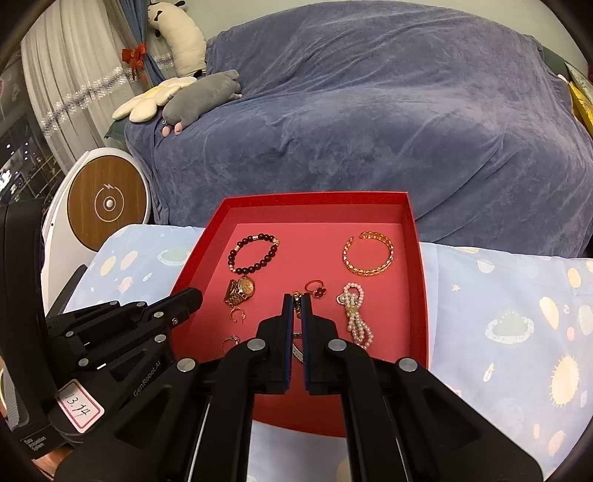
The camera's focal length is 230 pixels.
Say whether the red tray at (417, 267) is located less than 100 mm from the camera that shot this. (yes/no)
no

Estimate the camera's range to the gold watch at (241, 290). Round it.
around 24 cm

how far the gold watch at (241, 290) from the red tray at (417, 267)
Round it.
around 18 cm

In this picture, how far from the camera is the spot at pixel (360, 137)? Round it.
around 58 cm

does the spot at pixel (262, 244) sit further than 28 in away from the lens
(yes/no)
no

